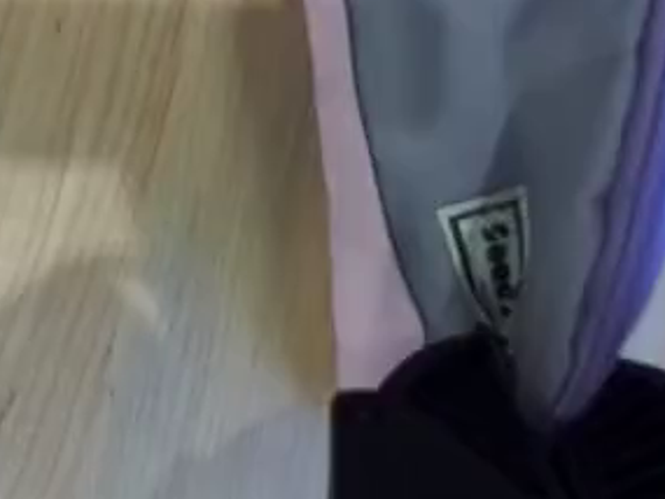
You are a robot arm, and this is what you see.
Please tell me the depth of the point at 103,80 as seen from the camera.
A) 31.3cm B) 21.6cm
B
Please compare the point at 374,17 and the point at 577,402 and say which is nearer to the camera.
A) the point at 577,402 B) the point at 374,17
A
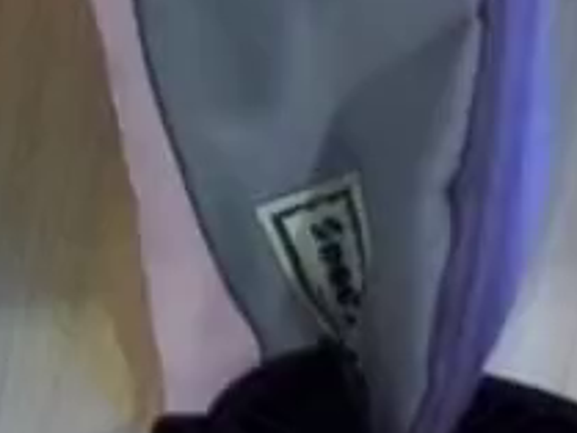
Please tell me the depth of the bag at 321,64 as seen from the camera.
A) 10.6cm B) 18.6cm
B
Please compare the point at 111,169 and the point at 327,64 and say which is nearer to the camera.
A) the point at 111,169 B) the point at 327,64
B
